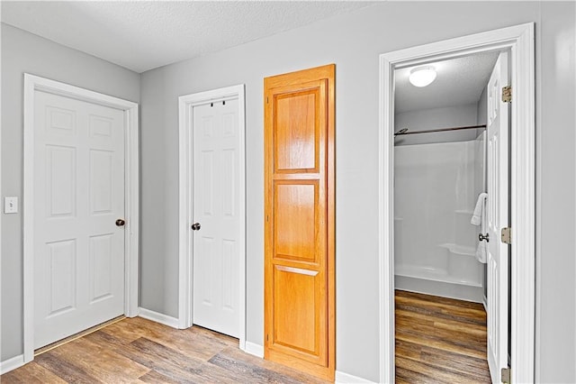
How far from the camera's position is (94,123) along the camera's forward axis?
2947 mm

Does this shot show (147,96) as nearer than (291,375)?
No

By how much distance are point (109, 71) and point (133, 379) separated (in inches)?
103

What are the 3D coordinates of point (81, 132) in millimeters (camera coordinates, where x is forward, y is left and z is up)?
(2846, 1825, 521)

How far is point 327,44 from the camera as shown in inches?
88.0

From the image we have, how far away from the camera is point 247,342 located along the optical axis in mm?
2590

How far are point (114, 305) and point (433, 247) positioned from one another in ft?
12.1

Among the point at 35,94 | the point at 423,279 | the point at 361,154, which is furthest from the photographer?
the point at 423,279

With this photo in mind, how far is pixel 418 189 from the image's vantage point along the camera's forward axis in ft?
13.8

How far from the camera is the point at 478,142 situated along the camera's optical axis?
382cm

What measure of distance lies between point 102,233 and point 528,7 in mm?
3548

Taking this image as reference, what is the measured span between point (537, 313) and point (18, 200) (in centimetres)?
336

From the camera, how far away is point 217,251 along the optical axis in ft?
9.59

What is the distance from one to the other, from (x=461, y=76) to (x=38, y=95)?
12.5 feet

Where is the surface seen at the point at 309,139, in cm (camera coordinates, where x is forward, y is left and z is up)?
(229, -15, 37)

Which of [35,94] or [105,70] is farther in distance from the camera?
[105,70]

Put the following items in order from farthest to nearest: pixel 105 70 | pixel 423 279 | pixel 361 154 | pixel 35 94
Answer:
pixel 423 279 > pixel 105 70 > pixel 35 94 > pixel 361 154

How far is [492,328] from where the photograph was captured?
6.97ft

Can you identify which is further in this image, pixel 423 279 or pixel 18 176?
pixel 423 279

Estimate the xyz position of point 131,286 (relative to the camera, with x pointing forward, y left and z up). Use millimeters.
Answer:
(3238, 1570, -946)

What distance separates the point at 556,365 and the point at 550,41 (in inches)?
57.5

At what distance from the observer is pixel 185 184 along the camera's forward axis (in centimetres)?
299

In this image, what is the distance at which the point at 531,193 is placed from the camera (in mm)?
1634
